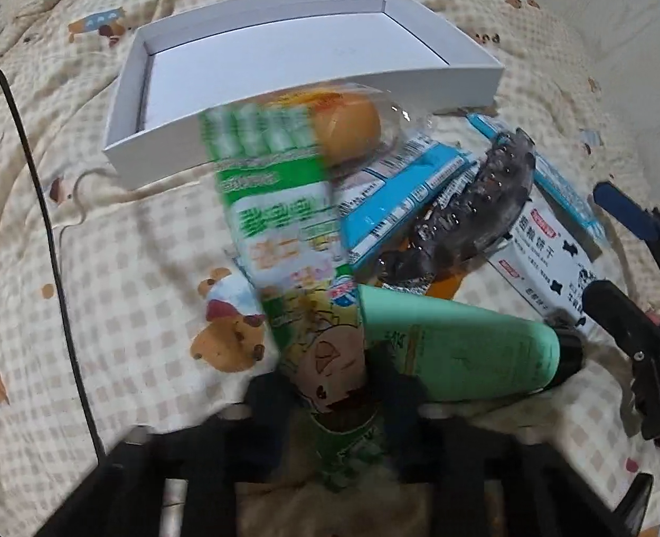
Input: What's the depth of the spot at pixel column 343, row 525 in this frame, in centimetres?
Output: 9.1 centimetres, roughly.
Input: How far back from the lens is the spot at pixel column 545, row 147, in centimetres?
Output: It's roughly 23.7 centimetres from the lens.
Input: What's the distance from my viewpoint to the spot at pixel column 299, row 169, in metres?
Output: About 0.093 metres.
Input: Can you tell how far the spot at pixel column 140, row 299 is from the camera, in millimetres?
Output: It's roughly 137 millimetres from the lens.
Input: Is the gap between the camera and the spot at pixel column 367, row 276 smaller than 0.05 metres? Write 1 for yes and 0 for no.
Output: 0
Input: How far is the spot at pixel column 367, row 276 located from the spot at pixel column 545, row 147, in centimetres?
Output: Just about 24.1 centimetres.
